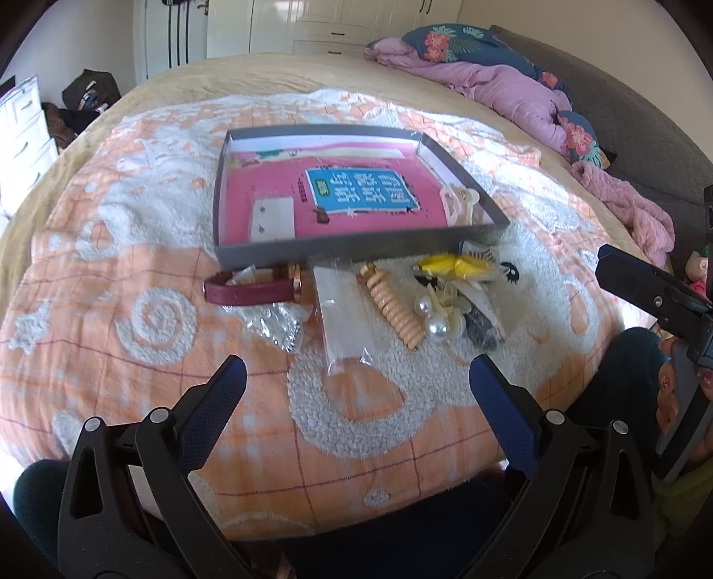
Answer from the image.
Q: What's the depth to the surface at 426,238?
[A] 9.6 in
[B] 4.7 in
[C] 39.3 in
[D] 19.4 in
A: [A]
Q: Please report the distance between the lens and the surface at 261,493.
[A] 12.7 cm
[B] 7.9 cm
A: [A]
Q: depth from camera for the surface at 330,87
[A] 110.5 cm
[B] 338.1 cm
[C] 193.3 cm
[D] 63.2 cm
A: [D]
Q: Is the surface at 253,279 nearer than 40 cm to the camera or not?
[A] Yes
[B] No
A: [A]
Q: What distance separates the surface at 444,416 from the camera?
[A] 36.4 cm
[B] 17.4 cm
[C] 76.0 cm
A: [B]
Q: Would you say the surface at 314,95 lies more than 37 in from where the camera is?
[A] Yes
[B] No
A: [B]
